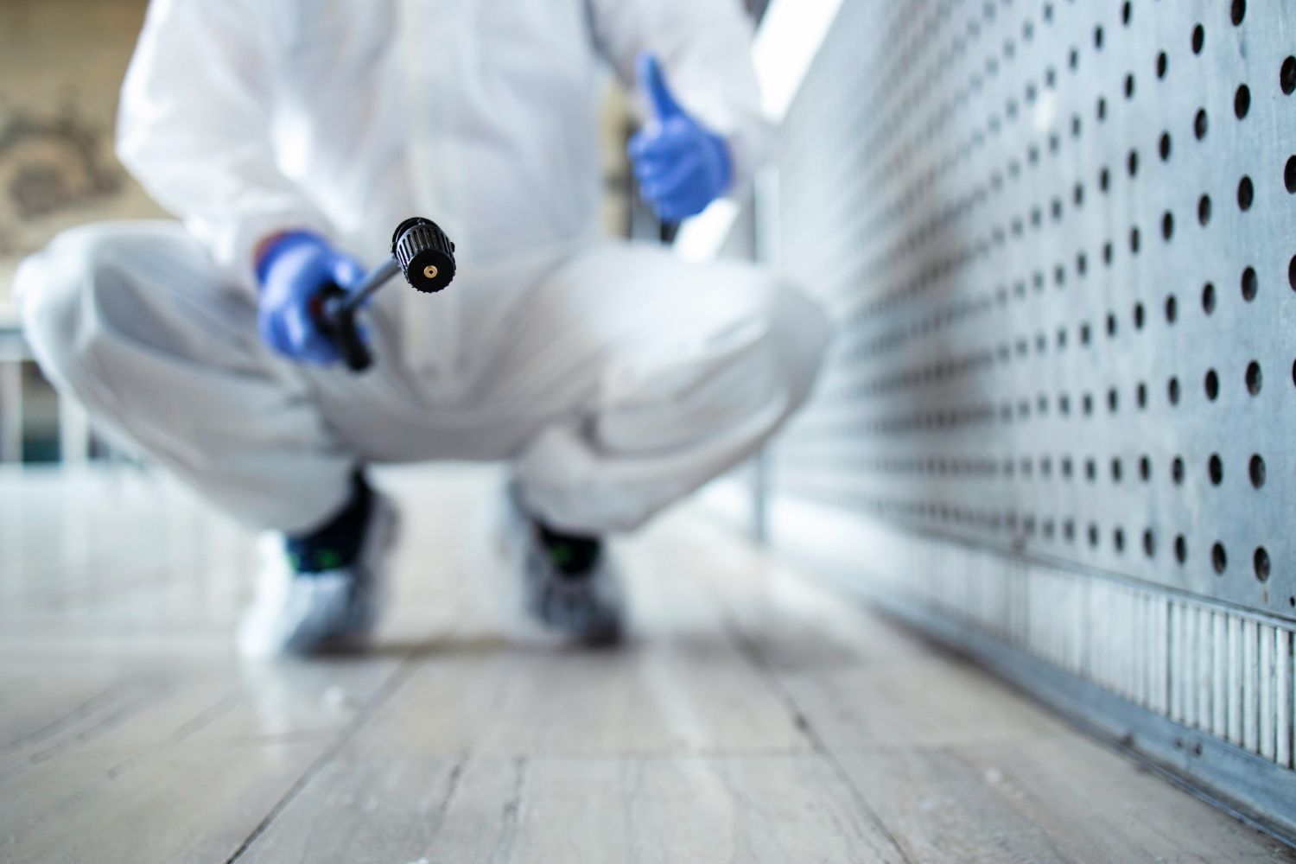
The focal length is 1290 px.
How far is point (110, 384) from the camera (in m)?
0.98
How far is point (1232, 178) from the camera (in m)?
0.70
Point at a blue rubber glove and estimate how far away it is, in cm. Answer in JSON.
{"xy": [676, 152], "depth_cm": 106.9}
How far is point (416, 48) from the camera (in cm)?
107.3
